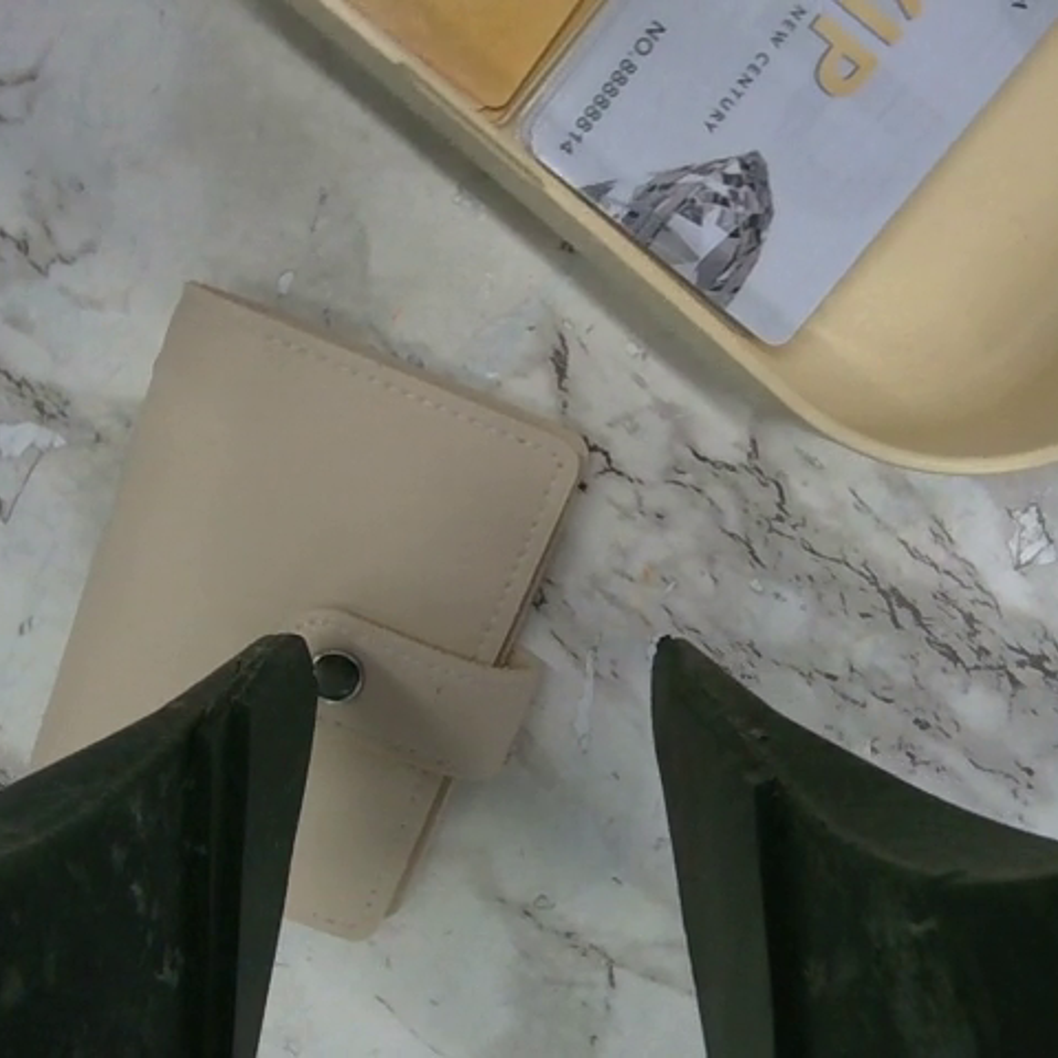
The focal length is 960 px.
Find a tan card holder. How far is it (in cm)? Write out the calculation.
Pixel: (340, 497)
Edge pixels: (100, 543), (525, 713)
Size in pixels = √((525 − 100)² + (713 − 543)²) = 458 px
Physical size ≈ 8.3 cm
Depth = focal length × physical size ÷ size in pixels = 960 × 8.3 ÷ 458 = 17.4 cm
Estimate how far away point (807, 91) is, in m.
0.152
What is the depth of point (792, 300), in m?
0.157
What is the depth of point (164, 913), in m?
0.086
